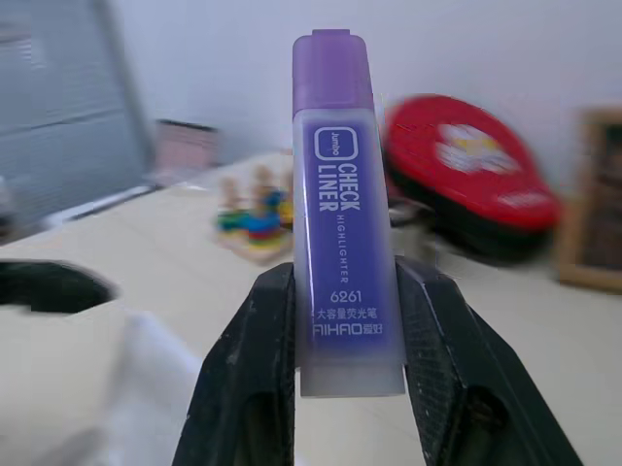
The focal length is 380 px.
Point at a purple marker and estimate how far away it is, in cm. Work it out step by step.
Pixel: (342, 233)
Endpoints: (294, 214), (387, 212)
Span in pixels = sqrt((387 - 294)**2 + (214 - 212)**2) = 93 px
Actual span ~ 2.4 cm
Depth = focal length * actual span / span in pixels = 380 * 2.4 / 93 = 9.8 cm
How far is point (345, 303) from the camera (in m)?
0.086
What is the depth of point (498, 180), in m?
0.466
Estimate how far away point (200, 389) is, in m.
0.061
